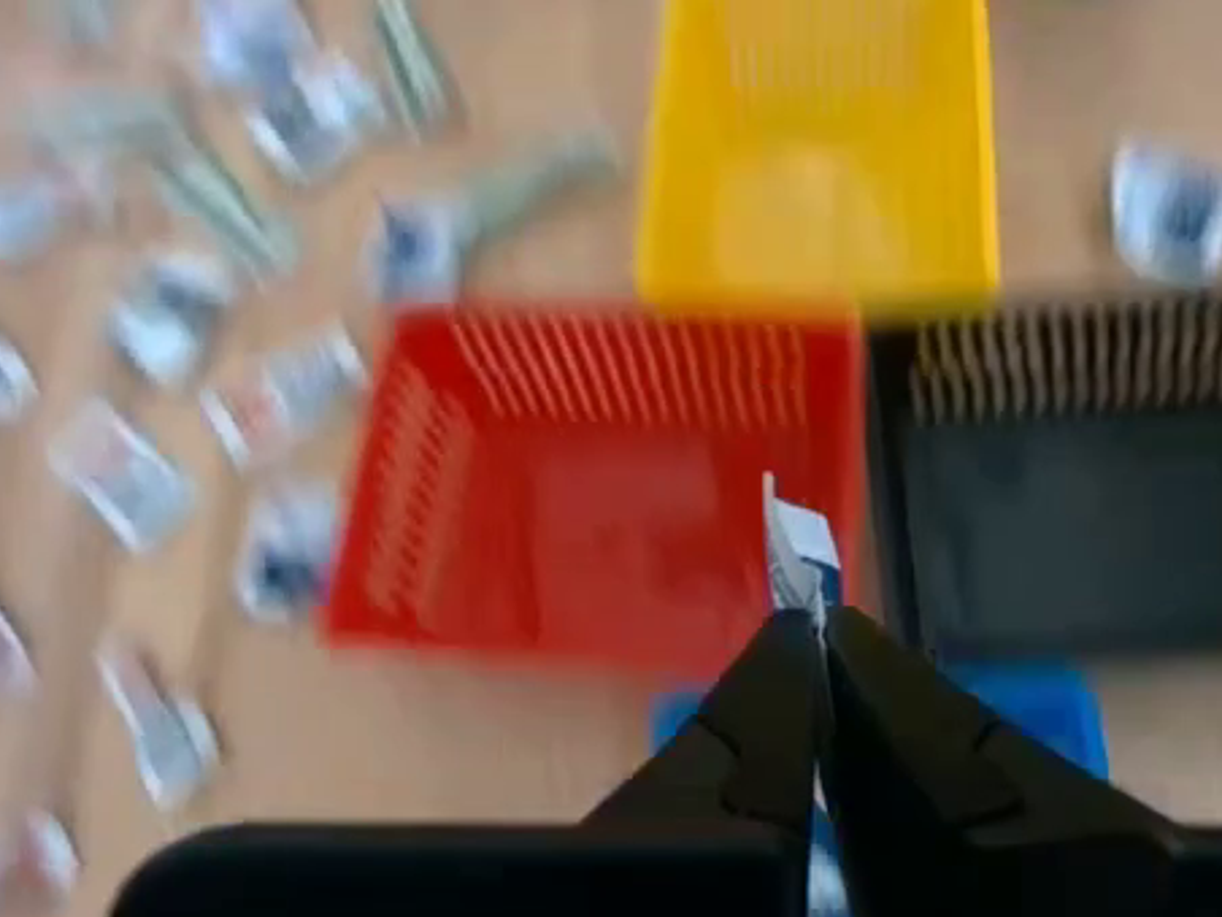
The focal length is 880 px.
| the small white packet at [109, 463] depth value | 337 mm |
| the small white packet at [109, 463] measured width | 30 mm |
